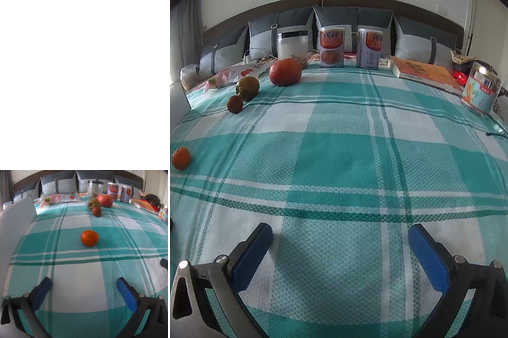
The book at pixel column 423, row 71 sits 13.5 inches from the camera.
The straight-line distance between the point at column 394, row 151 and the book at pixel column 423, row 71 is 14.2 inches.
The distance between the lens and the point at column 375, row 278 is 3.4 inches.
